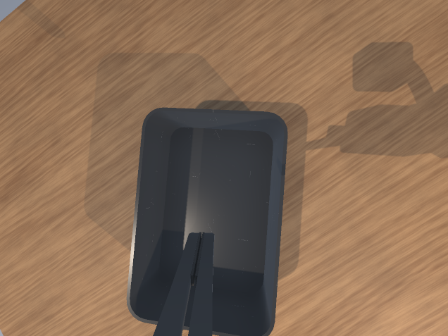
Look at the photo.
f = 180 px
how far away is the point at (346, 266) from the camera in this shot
About 22.1 cm.
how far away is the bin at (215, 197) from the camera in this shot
About 23.8 cm.
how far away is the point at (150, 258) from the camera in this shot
About 21.6 cm.
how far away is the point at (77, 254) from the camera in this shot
About 25.9 cm.
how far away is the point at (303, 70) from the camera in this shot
About 23.6 cm.
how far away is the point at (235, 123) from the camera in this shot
About 20.7 cm.
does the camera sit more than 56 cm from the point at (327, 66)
Nope.
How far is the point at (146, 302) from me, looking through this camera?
About 19.5 cm.
